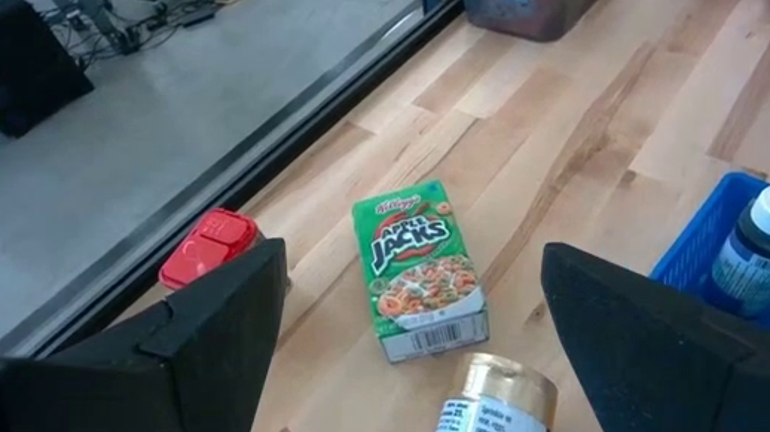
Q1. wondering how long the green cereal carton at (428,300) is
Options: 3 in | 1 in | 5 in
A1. 5 in

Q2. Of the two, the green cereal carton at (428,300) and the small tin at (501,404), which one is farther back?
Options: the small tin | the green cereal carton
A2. the green cereal carton

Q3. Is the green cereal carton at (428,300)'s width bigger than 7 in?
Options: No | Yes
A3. No

